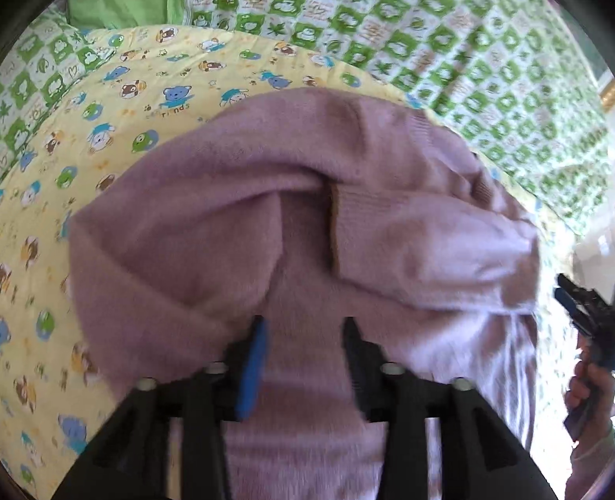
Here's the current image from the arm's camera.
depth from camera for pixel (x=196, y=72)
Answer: The camera is 0.193 m from pixel (x=196, y=72).
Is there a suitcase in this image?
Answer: No
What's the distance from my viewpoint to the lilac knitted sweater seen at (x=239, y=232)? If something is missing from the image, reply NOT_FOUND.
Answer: 0.145 m from the camera.
